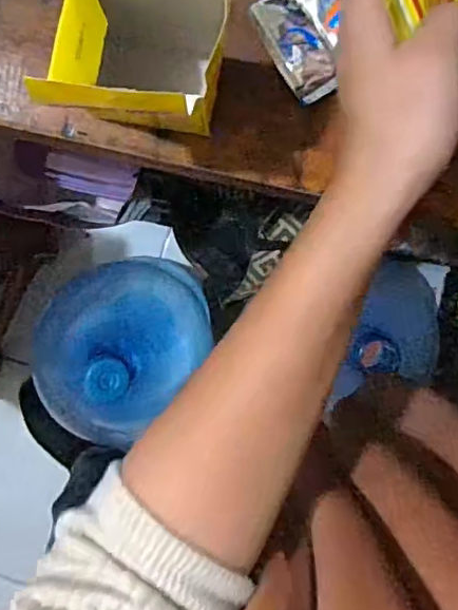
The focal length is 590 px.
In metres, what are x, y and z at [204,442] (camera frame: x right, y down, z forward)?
(-0.011, 0.059, 0.275)

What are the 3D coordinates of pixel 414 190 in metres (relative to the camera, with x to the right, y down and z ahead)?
(0.074, -0.047, 0.233)

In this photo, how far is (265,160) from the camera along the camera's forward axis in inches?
12.07

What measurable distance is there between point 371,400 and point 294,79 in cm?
32.7

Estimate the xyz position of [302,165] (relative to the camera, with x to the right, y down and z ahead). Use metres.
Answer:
(0.039, -0.075, 0.306)

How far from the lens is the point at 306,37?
296 mm

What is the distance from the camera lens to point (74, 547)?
28.1 centimetres

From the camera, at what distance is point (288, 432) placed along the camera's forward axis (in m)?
0.284

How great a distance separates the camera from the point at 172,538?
0.274 m

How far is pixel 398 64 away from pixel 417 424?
324 mm

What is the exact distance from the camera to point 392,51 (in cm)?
22.0

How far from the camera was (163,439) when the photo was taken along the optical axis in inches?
11.13

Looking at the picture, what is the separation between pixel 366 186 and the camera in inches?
9.20

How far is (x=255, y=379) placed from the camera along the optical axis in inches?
10.52
